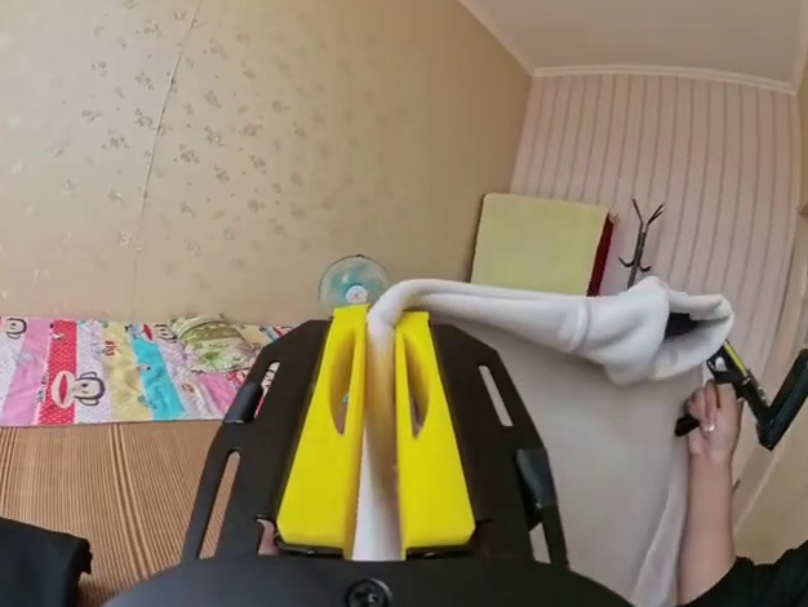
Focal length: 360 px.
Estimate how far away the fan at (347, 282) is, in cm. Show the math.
True size ≈ 39.3 cm
Opposite edges: (319, 289), (385, 273)
Apparent size = √((385 - 319)² + (289 - 273)²) = 68 px
Depth = focal length × true size / apparent size = 360 × 39.3 / 68 = 208.1 cm
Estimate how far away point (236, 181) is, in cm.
182.4
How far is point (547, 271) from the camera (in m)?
2.78
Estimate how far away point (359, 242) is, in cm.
247.7
